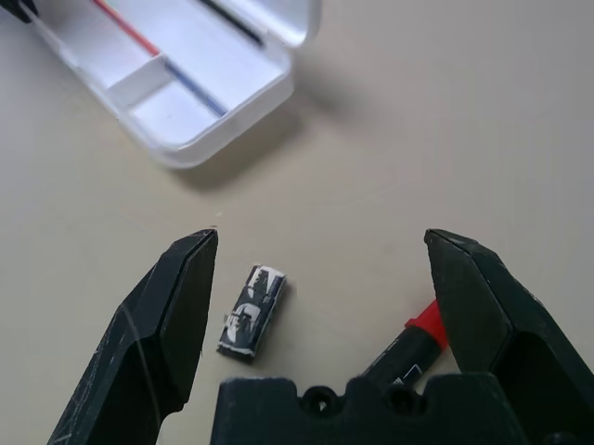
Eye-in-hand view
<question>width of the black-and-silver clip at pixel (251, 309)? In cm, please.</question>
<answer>About 1.7 cm.</answer>
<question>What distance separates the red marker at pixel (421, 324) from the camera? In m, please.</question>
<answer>About 0.160 m.</answer>
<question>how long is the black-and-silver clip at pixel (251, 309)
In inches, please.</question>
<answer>About 1.6 in.</answer>
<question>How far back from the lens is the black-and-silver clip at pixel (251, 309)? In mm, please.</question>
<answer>About 159 mm.</answer>
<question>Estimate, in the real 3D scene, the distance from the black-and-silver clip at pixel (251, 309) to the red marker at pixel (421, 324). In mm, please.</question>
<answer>About 75 mm.</answer>
